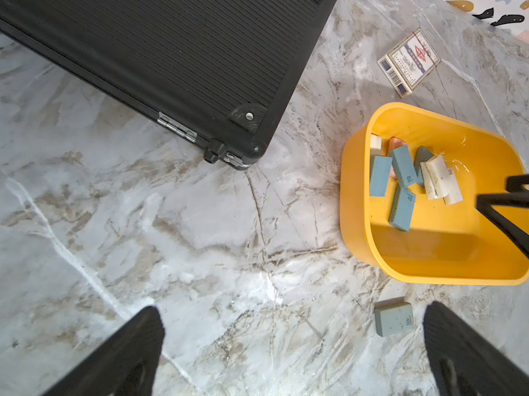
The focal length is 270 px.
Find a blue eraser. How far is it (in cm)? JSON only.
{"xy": [404, 201], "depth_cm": 32.1}
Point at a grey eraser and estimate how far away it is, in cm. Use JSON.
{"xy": [393, 317], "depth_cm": 29.2}
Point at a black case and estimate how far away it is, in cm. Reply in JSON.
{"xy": [180, 7], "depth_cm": 21.4}
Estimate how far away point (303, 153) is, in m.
0.298
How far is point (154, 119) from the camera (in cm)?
23.2
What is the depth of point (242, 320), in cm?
24.3
